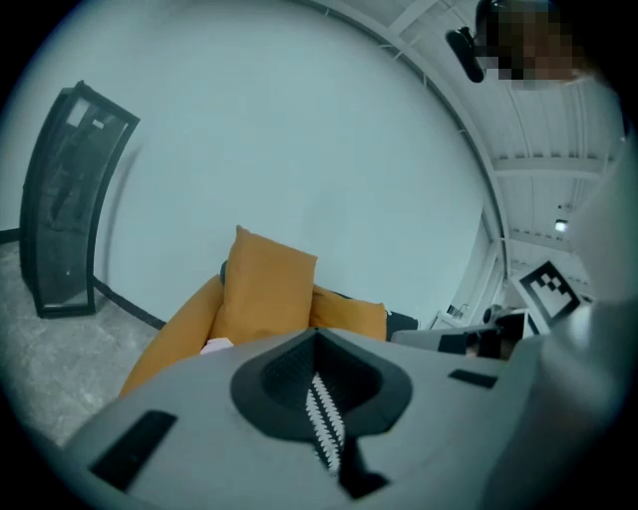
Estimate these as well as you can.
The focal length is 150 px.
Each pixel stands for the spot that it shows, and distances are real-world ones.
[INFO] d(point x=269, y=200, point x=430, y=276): 1275 mm.
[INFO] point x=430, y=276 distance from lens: 1063 mm.
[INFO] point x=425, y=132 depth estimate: 809 mm.
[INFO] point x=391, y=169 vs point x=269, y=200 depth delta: 162 mm.
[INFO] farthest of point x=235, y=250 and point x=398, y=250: Point x=398, y=250.
